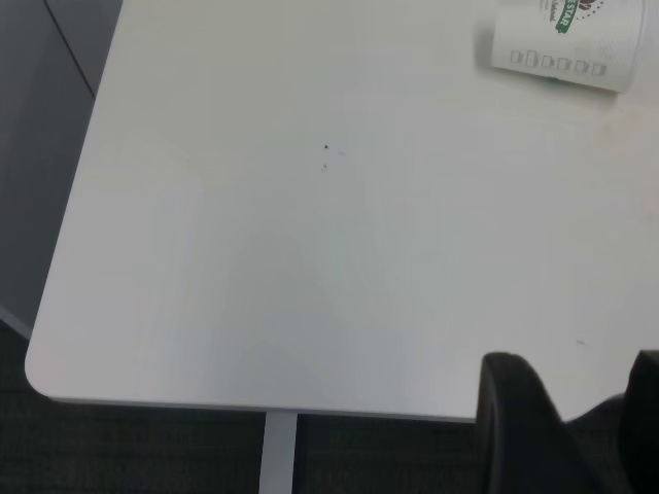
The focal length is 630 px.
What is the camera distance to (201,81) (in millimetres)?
606

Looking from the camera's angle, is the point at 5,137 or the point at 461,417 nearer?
the point at 461,417

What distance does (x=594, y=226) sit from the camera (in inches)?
20.62

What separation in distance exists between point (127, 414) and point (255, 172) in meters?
0.879

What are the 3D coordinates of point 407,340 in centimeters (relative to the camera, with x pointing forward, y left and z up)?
(48.6, -5.4, -6.6)

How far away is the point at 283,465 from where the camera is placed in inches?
46.89

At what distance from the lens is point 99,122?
0.587 meters

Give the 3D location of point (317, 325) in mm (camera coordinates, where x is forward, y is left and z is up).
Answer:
(493, 15, -56)

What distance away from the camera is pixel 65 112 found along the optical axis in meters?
1.041

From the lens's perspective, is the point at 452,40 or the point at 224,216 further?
the point at 452,40

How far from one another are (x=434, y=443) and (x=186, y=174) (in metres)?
0.853

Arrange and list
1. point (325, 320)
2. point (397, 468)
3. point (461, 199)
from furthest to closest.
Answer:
1. point (397, 468)
2. point (461, 199)
3. point (325, 320)

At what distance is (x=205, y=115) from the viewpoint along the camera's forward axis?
58.7 centimetres

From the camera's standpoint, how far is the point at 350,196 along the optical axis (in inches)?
21.43

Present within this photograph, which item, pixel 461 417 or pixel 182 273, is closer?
pixel 461 417

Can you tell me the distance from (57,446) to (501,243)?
1065 millimetres

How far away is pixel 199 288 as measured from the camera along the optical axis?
51.1 centimetres

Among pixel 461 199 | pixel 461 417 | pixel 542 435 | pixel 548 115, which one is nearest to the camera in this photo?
pixel 542 435

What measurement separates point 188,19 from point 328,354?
0.381 m

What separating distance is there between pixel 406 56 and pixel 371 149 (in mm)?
114

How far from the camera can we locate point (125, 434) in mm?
1248

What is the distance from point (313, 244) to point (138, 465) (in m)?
0.886

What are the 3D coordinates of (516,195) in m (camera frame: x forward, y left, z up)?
(0.540, -0.153, 0.051)
